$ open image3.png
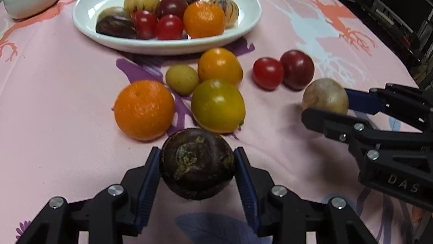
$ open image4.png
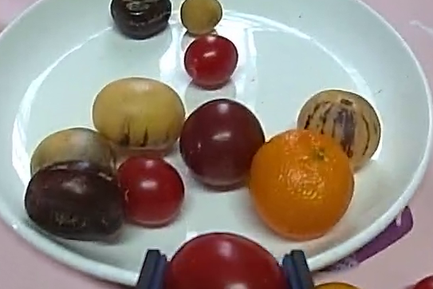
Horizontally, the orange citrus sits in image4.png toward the right.
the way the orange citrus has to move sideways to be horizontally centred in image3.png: right.
